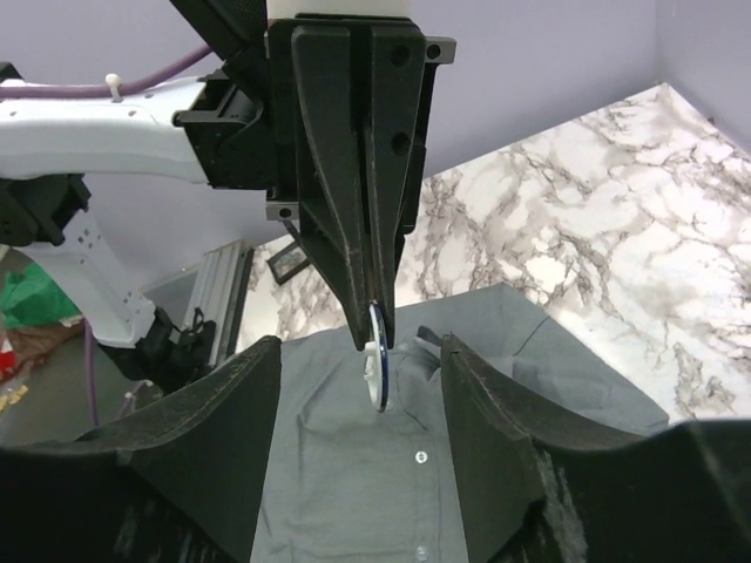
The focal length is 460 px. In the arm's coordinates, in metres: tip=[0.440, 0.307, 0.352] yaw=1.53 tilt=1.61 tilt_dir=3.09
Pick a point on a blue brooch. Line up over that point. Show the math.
Blue brooch: pixel (376, 359)
Spot straight below the gripper: (526, 558)
Error right in the image ≈ -0.005 m
Error up in the image ≈ 0.012 m
Image right, in the arm's axes = (cos(yaw), sin(yaw)) = (cos(1.53), sin(1.53)) = (0.041, 0.999)
Image up, in the arm's axes = (-sin(yaw), cos(yaw)) = (-0.999, 0.041)
Move = error right · image right + error up · image up = -0.005 · (0.041, 0.999) + 0.012 · (-0.999, 0.041) = (-0.012, -0.005) m
Goal = tip + move = (0.440, 0.307) + (-0.012, -0.005) = (0.428, 0.302) m
Distance to move = √((-0.012)² + (-0.005)²) = 0.013 m
Lined up before moving (within 0.02 m)? 0.013 < 0.02, so yes
